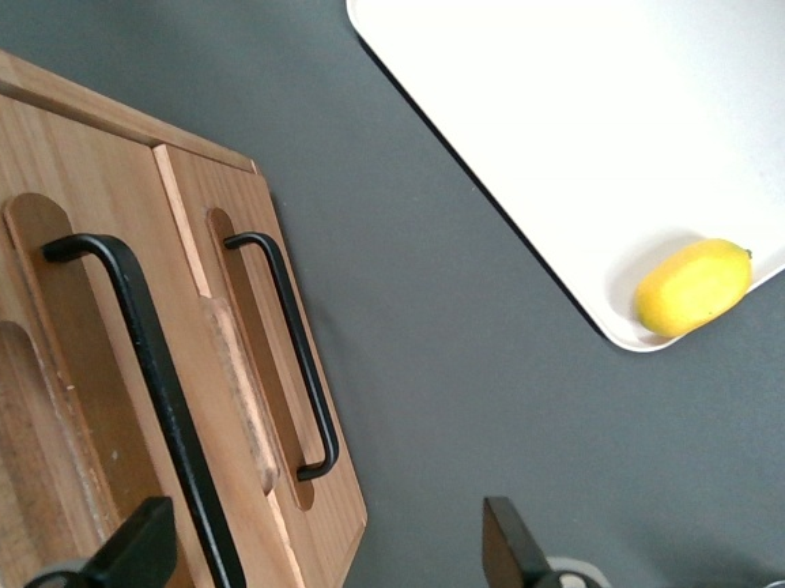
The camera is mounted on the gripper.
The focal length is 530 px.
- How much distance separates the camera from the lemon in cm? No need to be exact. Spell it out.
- thirty-six centimetres
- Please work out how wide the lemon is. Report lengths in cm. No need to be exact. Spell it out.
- five centimetres
